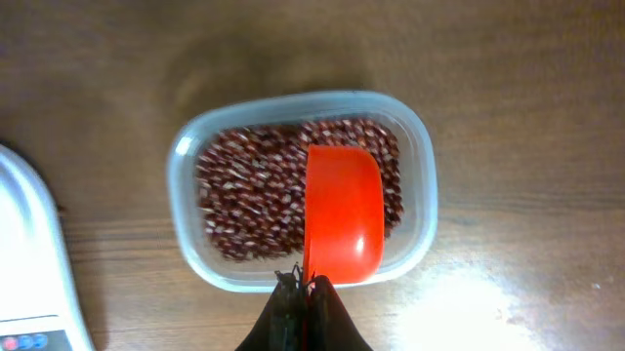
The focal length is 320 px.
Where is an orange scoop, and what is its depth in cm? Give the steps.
Pixel: (344, 234)
Edge pixels: (304, 214), (383, 215)
Apparent size = √((383 − 304)² + (215 − 214)²) = 79 px
Actual size ≈ 3.0 cm
Depth = focal length × actual size ÷ apparent size = 320 × 3.0 ÷ 79 = 12.2 cm
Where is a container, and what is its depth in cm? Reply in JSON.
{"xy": [241, 277], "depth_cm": 20.4}
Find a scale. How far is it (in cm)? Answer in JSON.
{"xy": [42, 323], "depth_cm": 27.1}
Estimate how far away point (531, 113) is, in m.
0.249
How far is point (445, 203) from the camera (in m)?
0.260
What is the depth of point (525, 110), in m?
0.249
